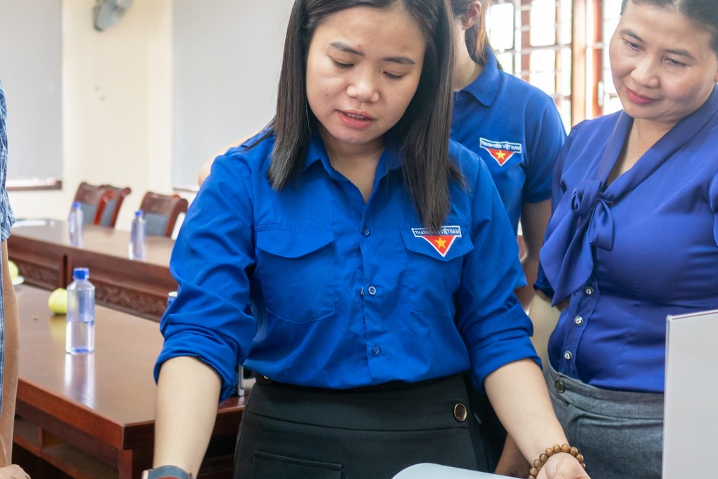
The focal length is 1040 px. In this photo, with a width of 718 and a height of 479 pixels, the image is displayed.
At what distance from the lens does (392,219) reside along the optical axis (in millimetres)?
1343

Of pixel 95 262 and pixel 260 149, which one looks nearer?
pixel 260 149

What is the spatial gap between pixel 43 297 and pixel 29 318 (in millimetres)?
476

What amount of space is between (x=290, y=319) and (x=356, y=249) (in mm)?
122

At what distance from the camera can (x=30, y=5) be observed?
8208mm

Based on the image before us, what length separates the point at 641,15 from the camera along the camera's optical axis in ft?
4.99

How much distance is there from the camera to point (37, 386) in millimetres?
2175

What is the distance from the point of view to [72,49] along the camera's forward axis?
8522 millimetres

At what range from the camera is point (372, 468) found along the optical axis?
1.29 metres

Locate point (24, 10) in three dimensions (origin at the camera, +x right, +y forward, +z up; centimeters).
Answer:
(-264, 819, 180)

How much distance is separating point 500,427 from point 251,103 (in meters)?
6.13

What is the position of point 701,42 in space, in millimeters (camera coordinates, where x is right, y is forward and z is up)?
(491, 1489, 282)

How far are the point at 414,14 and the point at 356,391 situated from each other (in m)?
0.47

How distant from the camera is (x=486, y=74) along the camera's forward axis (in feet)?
6.11

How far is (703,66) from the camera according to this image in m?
1.49

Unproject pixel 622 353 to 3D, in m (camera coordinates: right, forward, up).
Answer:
(0.38, 1.51, -0.17)

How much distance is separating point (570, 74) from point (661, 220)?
3.98 m

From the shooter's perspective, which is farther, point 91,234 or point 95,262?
point 91,234

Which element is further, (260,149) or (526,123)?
(526,123)

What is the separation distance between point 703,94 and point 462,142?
442 mm

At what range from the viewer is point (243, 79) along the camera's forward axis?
765 cm

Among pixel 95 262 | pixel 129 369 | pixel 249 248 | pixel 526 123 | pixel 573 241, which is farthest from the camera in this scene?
pixel 95 262

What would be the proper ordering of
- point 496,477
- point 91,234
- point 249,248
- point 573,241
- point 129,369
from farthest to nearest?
point 91,234 > point 129,369 > point 573,241 > point 249,248 > point 496,477
